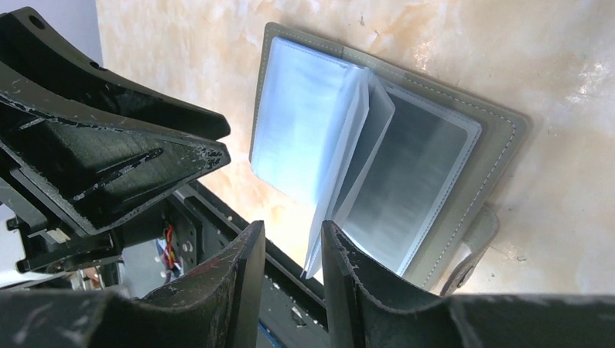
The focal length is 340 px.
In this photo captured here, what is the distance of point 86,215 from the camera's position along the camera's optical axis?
168mm

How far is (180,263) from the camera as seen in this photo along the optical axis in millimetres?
437

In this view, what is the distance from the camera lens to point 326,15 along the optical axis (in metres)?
0.196

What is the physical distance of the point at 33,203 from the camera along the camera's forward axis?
15.7 centimetres

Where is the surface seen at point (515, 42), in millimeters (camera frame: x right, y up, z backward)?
(81, 51, -132)

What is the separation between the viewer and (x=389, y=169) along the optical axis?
0.185 m

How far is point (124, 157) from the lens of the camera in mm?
170

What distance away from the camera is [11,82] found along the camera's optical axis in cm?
13.6

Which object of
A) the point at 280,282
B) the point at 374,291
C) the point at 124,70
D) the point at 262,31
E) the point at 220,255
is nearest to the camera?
the point at 374,291

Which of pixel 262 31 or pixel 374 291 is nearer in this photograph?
pixel 374 291

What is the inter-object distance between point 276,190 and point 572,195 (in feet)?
0.609

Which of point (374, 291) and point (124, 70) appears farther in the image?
point (124, 70)

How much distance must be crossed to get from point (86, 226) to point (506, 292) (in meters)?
0.209

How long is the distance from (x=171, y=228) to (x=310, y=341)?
0.810 ft

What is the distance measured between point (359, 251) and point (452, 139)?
0.274 ft

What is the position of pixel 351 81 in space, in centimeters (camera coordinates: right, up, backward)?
(2.3, 4.8, -17.4)

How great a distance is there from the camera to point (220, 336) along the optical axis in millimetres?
63

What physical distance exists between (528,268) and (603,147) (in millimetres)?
56

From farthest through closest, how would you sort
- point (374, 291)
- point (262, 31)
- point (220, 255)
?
point (262, 31)
point (220, 255)
point (374, 291)

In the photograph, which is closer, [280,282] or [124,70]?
[280,282]

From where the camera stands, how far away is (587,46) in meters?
0.117

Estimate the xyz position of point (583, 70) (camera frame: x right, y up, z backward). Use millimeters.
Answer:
(97, 36, -119)
